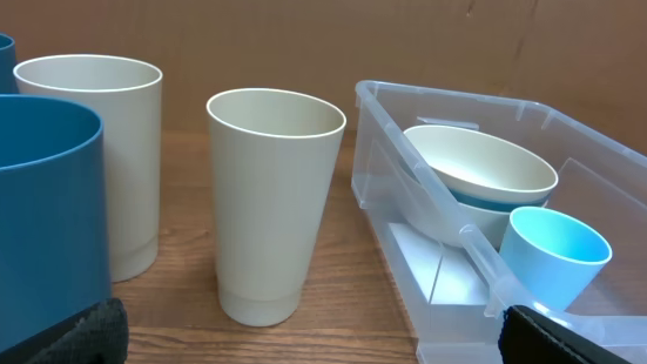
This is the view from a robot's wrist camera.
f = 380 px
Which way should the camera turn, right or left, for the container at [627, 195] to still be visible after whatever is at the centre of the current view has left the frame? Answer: Right.
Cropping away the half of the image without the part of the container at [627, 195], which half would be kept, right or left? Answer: Right.
